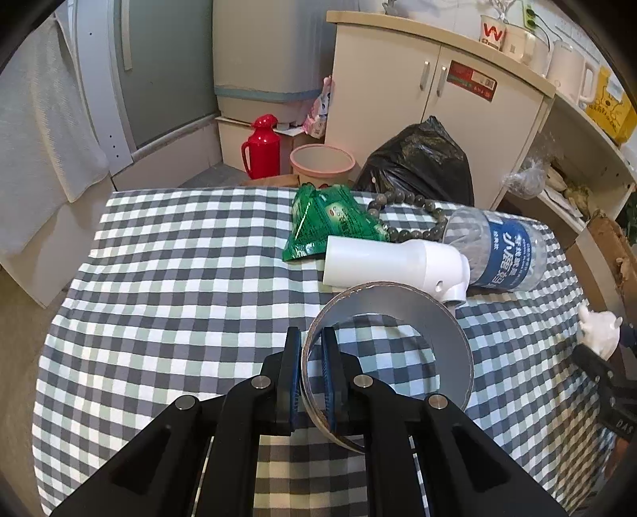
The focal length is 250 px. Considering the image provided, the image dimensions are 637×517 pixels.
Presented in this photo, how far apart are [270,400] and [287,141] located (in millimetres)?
960

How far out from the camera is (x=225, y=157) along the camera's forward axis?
3.795 feet

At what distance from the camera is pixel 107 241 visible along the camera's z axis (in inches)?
6.34

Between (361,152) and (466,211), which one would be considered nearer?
(466,211)

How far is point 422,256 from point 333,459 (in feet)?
0.409

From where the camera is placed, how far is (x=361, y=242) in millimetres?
150

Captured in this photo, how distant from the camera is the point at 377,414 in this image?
2.31 inches

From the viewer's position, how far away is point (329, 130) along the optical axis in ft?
2.857

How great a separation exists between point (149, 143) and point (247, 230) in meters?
1.035

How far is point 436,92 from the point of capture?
1.828ft

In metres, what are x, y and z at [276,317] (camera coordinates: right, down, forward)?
(-0.025, 0.035, 0.143)

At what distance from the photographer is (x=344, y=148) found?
0.891m

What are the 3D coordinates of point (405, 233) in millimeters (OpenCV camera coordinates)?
(73, -21, 197)

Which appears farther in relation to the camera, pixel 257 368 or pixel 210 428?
pixel 257 368

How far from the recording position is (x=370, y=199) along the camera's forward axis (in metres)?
0.231

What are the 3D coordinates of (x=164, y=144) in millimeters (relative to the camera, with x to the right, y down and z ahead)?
(-677, -526, 857)

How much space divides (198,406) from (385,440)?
5.5 cm

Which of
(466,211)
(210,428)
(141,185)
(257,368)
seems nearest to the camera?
(210,428)

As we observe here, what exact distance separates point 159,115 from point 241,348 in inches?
44.08

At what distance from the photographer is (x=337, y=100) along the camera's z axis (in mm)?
760

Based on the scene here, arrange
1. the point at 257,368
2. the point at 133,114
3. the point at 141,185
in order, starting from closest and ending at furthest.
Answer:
the point at 257,368, the point at 133,114, the point at 141,185

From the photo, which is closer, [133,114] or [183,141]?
[133,114]

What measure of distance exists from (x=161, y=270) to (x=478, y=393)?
23.6cm
